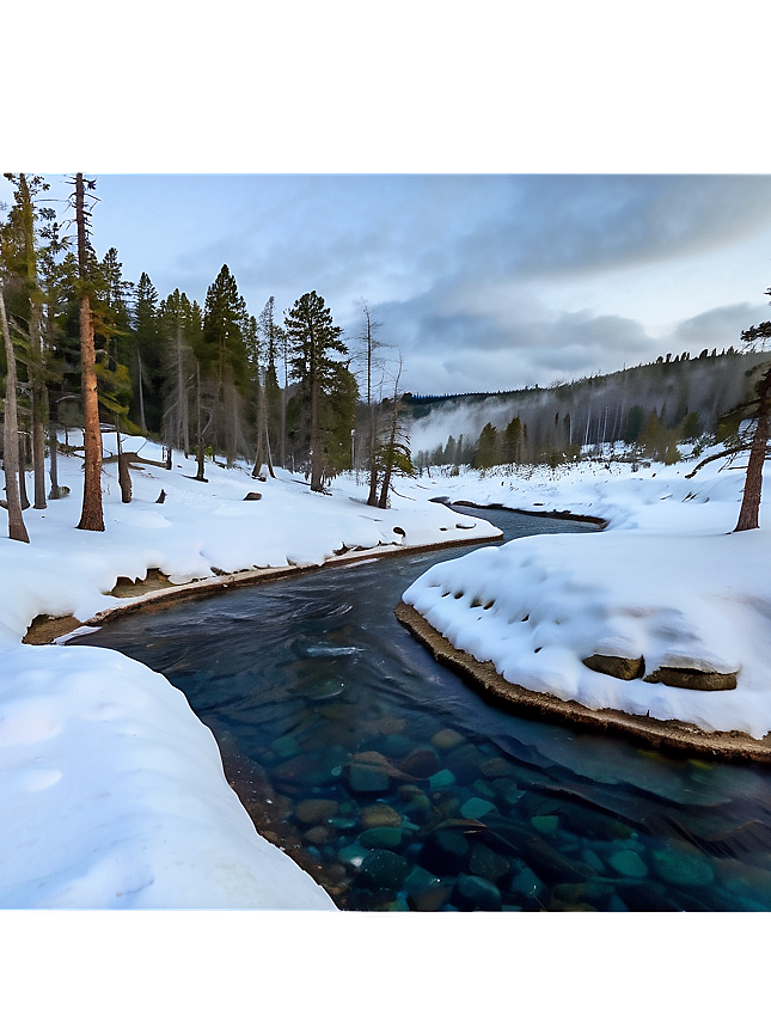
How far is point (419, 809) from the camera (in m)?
3.883
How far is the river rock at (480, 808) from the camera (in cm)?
392.0
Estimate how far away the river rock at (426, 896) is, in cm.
302.0
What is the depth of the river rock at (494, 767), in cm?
448.4
